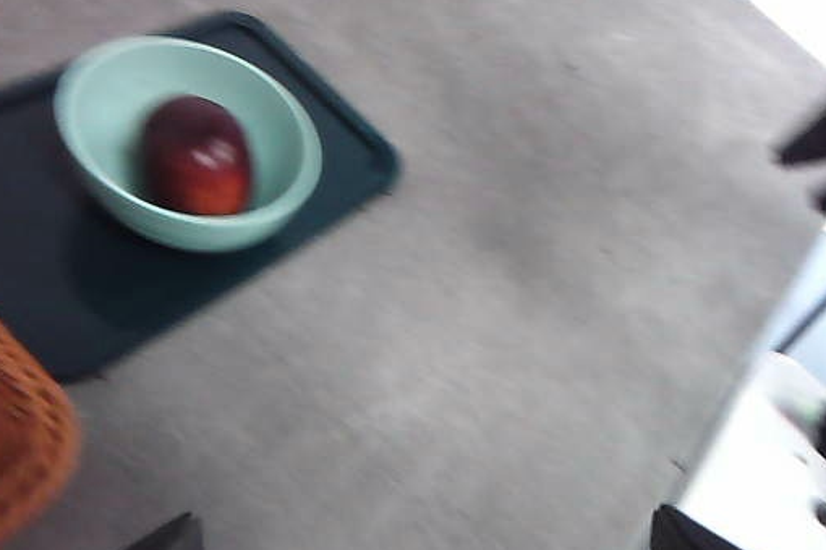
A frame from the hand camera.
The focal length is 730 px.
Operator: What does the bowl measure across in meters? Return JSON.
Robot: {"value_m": 0.125}
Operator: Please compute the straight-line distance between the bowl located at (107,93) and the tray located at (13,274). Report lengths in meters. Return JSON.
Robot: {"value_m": 0.103}
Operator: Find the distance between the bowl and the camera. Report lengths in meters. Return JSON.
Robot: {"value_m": 0.376}
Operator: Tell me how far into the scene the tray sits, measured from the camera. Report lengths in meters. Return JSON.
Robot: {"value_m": 0.355}
